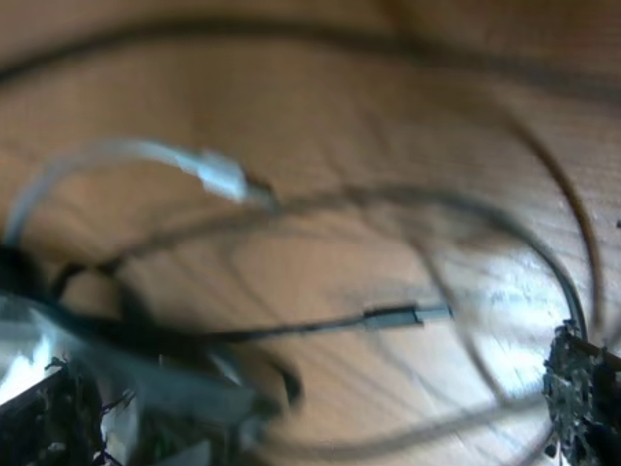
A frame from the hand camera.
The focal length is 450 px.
1. Is the point at (394,316) set back farther from the camera than the point at (265,396)?
A) Yes B) No
B
2. Estimate the camera's range to the point at (295,150).
A) 184 centimeters B) 51 centimeters C) 27 centimeters D) 97 centimeters
C
3. Which lies at a shorter distance from the camera: the point at (277,62) or the point at (117,246)?
A) the point at (117,246) B) the point at (277,62)
B
